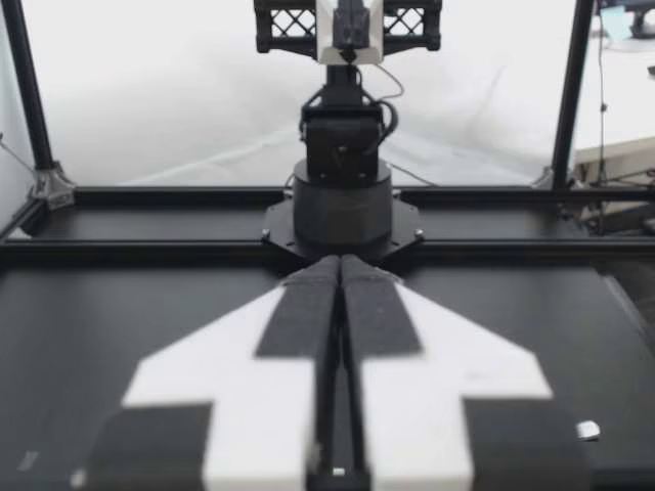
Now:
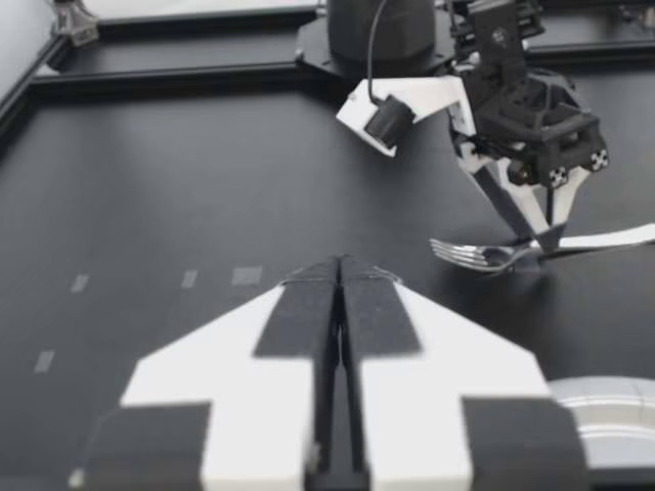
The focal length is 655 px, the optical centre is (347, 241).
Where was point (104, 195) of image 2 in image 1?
[64, 365]
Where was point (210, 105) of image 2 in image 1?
[176, 277]
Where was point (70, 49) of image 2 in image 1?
[44, 213]
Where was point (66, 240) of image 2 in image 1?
[19, 411]
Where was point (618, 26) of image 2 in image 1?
[556, 223]
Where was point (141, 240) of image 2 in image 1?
[97, 414]
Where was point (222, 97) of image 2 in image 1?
[188, 270]
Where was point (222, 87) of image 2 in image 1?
[189, 260]
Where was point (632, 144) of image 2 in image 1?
[570, 338]
